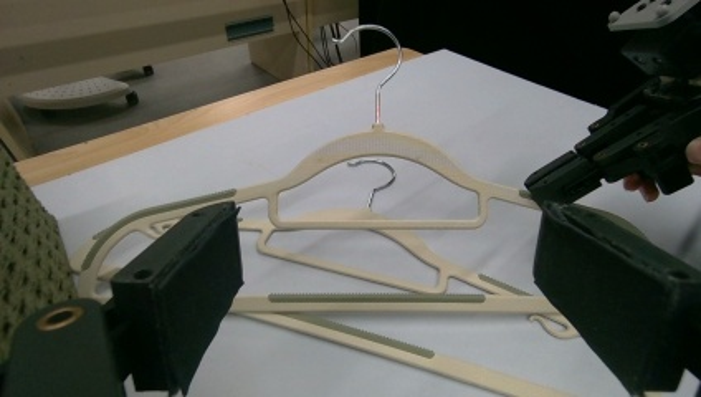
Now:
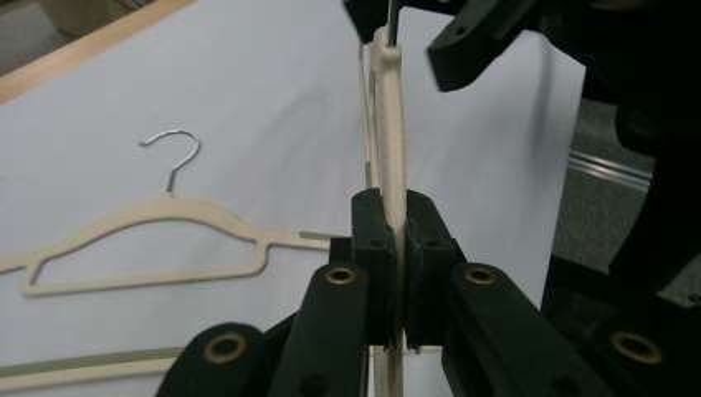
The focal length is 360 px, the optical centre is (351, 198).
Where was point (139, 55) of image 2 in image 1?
[352, 96]
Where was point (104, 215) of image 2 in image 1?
[318, 210]
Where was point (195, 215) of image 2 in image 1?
[390, 231]
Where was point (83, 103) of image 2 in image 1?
[308, 122]
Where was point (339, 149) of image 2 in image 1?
[519, 213]
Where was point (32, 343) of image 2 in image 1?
[262, 287]
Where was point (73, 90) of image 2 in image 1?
[302, 111]
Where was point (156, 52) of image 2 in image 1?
[364, 96]
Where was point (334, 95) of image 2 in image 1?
[517, 164]
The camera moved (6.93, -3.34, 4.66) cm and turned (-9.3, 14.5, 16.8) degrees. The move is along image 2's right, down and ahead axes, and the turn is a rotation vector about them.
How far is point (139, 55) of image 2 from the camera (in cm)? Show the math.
Match in image 1: (352, 96)
Lens distortion: small
With the camera's turn undone = (352, 96) rotated by (9.3, -14.5, -16.8) degrees = (215, 42)
Disparity in x = 215 − 139 = 76 px
Pixels from centre = 215 − 351 = -136 px
Depth = (focal length × move right − pixels from centre × move ahead) ÷ disparity = (360 × 6.93 − (-136) × 4.66) ÷ 76 = (2494.8 − (-633.76)) ÷ 76 = 3128.56 ÷ 76 = 41.2 cm
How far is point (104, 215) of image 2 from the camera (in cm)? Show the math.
Match in image 1: (318, 210)
Lens distortion: small
With the camera's turn undone = (318, 210) rotated by (9.3, -14.5, -16.8) degrees = (219, 174)
Disparity in x = 219 − 104 = 115 px
Pixels from centre = 219 − 351 = -132 px
Depth = (focal length × move right − pixels from centre × move ahead) ÷ disparity = (360 × 6.93 − (-132) × 4.66) ÷ 115 = (2494.8 − (-615.12)) ÷ 115 = 3109.92 ÷ 115 = 27.0 cm
